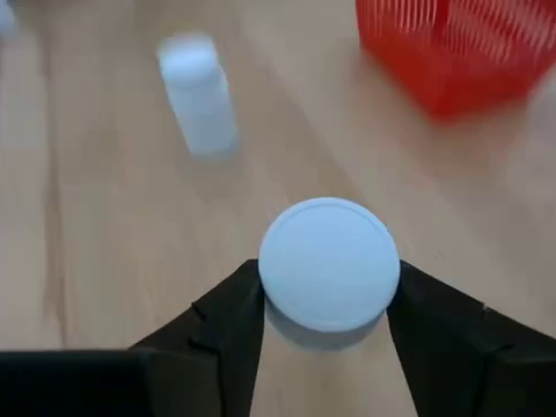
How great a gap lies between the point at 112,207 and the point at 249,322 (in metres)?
0.206

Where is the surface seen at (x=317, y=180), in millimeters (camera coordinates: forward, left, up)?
(257, -28, 20)

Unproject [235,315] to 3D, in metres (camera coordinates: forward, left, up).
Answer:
(0.071, 0.008, -0.020)

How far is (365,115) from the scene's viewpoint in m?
0.294

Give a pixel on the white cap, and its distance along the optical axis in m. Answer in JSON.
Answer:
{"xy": [328, 265], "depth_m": 0.091}

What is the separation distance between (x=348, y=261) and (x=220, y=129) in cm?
18.6

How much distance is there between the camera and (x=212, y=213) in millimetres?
245

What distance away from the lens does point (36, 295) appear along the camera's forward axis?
219 mm

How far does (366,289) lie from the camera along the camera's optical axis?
8.8cm

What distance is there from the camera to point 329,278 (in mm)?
90

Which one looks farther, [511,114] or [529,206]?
[511,114]

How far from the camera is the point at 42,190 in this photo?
0.270m

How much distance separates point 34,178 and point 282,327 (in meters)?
0.262

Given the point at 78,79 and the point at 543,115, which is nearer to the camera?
the point at 543,115

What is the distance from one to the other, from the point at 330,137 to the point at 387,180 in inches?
2.24

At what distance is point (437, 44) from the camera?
345 millimetres

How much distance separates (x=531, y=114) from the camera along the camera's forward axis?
0.918 feet

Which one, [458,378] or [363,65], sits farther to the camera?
[363,65]
